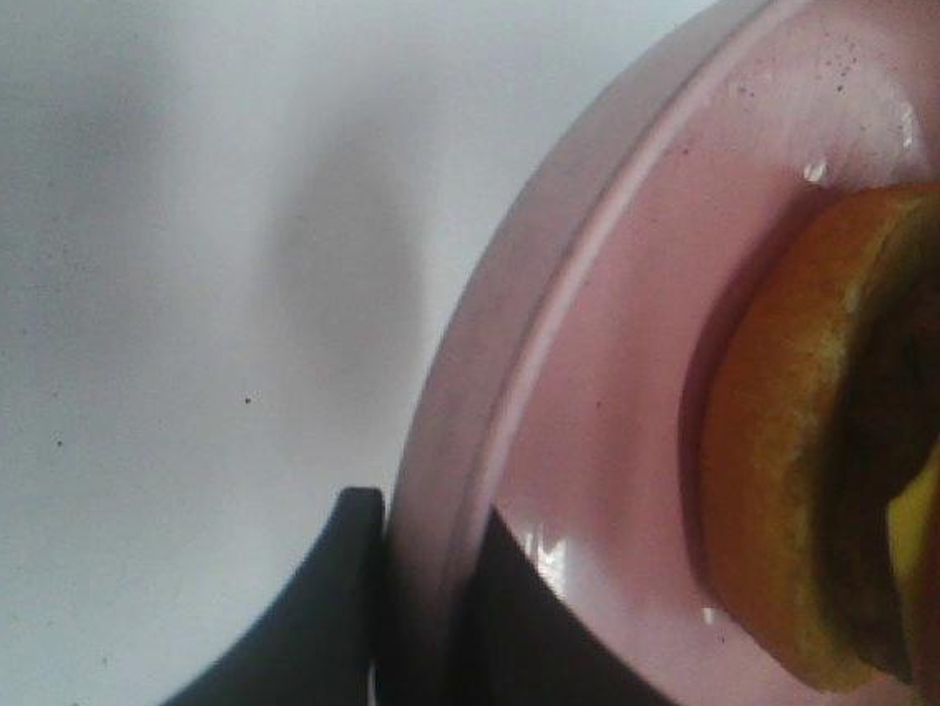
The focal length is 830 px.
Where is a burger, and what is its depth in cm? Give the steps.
Pixel: (794, 465)
Edge pixels: (818, 218), (818, 690)
Size in the image = 690 - 218 = 472 px
Physical size ≈ 8.3 cm
Distance from the camera = focal length × physical size / size in the image = 830 × 8.3 / 472 = 14.6 cm
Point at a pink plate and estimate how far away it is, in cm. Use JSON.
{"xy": [608, 382], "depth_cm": 14.0}
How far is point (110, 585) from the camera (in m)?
0.182
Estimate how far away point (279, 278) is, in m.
0.201
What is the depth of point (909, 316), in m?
0.137
